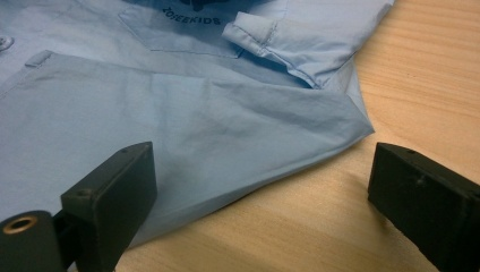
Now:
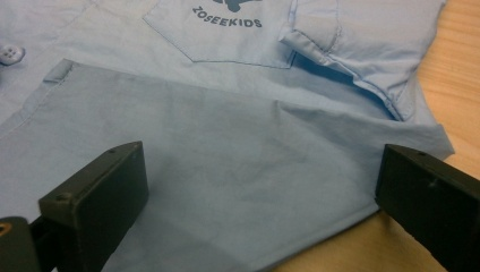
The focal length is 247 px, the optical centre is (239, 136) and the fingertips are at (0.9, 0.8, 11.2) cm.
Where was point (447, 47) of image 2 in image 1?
[392, 52]
